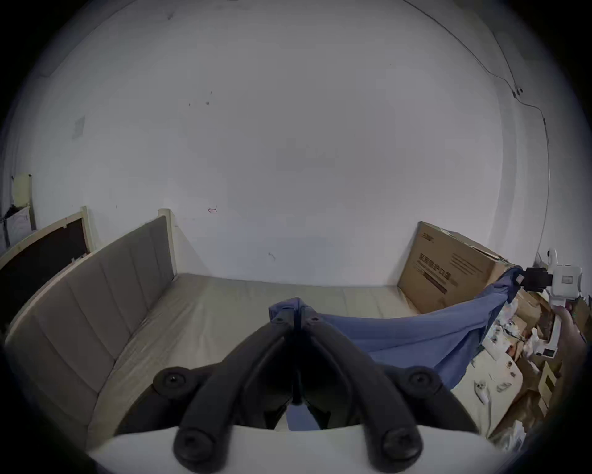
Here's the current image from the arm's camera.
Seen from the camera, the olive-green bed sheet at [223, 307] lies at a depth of 72.7 cm.
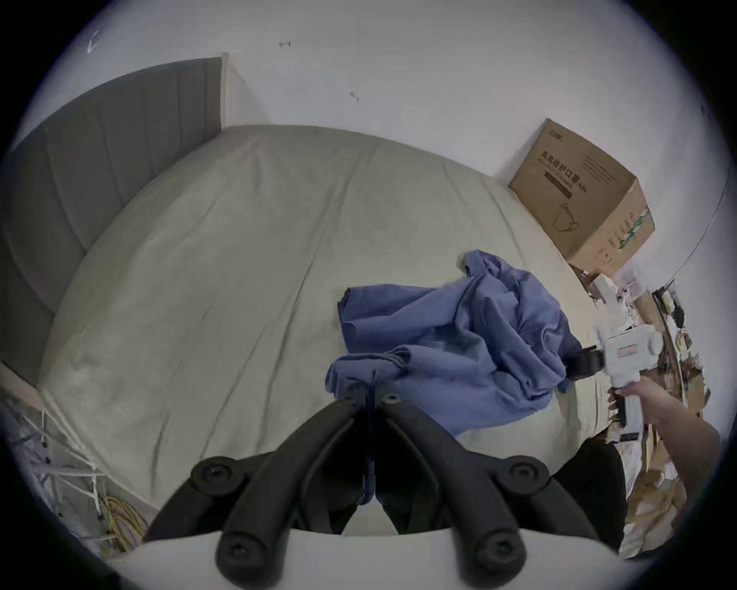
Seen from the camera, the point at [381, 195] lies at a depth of 46.5 cm.
